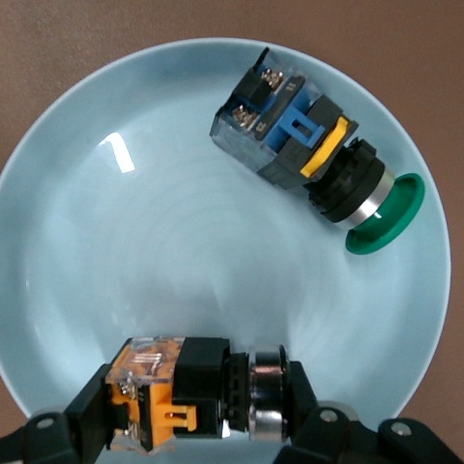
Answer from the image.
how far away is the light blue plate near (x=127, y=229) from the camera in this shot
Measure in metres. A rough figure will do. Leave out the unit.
0.16
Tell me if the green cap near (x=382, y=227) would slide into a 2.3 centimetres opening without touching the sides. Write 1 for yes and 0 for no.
1
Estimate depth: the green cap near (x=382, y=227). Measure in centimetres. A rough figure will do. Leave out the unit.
14
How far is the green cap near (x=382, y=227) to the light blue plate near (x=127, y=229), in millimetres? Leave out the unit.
102
